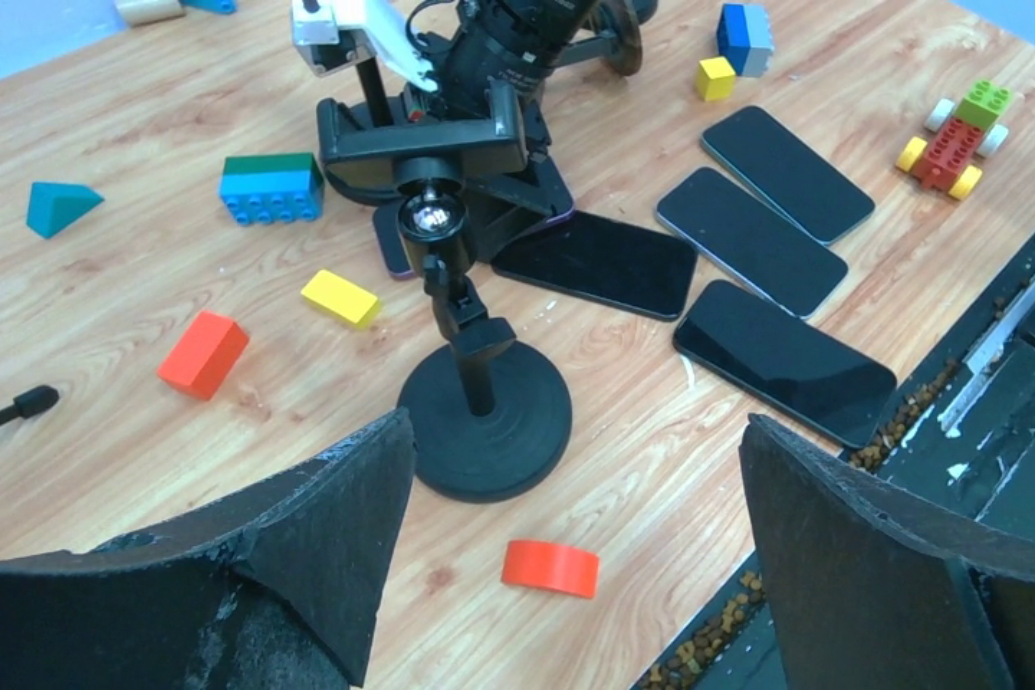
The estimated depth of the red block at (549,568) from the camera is 34.8 centimetres.
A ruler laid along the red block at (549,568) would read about 5.5 centimetres.
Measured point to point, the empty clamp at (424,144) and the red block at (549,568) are 23.6 centimetres apart.
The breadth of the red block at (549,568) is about 2.5 centimetres.
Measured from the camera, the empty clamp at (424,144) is 22.1 centimetres away.
